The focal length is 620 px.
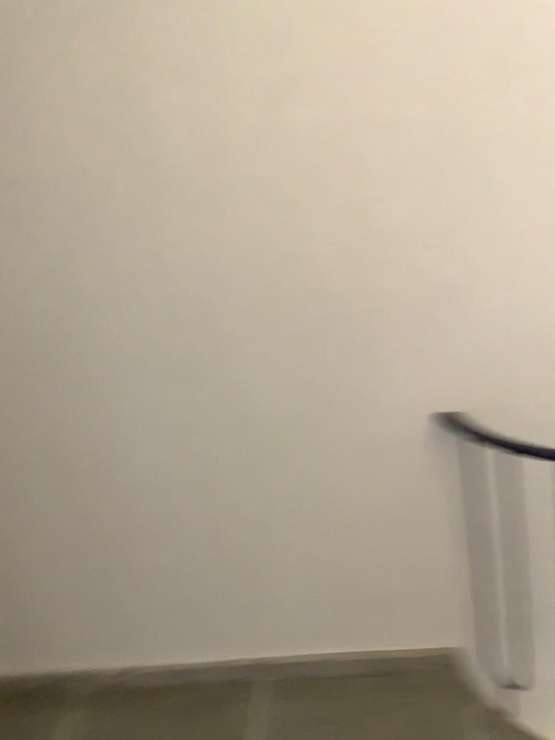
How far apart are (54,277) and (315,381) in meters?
0.88

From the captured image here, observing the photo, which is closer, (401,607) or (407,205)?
(407,205)

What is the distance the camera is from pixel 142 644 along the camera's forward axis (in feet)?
7.40

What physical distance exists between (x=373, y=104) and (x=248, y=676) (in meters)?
1.94

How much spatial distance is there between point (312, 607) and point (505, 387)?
1002 mm

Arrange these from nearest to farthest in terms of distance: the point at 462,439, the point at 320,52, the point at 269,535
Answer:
the point at 320,52 → the point at 462,439 → the point at 269,535

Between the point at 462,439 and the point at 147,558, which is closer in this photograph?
the point at 462,439

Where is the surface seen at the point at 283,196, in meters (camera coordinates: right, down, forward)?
(0.02, -0.49, 1.81)

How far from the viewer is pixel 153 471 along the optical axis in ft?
6.81

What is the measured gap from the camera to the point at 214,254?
6.15 feet

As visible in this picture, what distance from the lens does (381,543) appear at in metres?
2.06

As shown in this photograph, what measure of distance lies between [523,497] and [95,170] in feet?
5.49

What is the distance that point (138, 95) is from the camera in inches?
70.0

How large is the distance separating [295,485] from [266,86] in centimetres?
123

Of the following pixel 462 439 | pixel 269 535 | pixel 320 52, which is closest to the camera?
pixel 320 52

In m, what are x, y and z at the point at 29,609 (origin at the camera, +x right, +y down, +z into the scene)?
(-0.91, 0.91, 2.27)

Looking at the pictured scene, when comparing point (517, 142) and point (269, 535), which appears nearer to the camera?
point (517, 142)

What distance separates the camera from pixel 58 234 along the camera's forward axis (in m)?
1.90

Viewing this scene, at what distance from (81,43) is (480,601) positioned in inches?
84.4

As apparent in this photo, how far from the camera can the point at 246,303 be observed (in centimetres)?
190

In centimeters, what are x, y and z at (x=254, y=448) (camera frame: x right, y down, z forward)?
(-7, 28, 202)

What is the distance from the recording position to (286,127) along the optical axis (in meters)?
1.76

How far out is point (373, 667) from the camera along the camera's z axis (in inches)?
84.6
